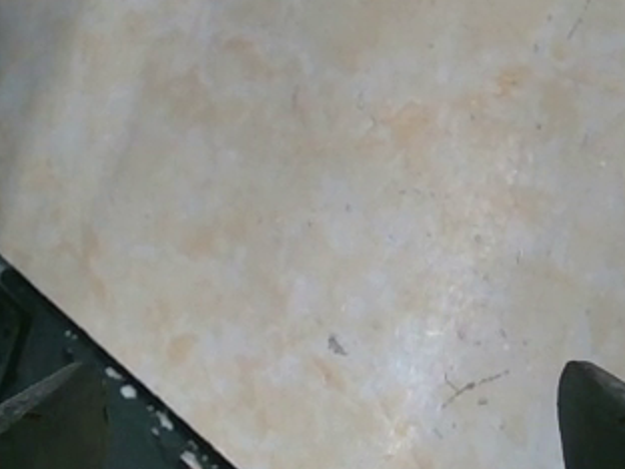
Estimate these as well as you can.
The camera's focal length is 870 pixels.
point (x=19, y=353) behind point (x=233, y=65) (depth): 0.09 metres
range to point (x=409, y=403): 0.35 metres
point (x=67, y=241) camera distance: 0.51 metres
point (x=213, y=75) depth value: 0.44 metres
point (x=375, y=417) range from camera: 0.36 metres
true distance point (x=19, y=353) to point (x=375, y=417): 0.26 metres
